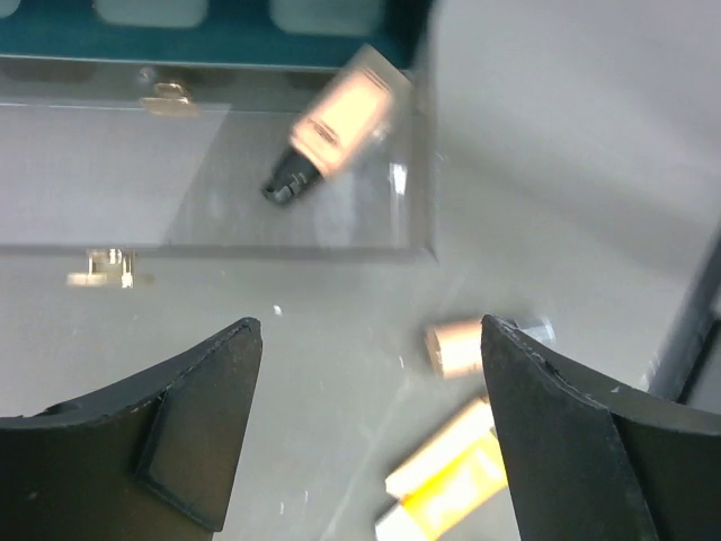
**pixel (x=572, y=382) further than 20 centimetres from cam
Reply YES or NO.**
NO

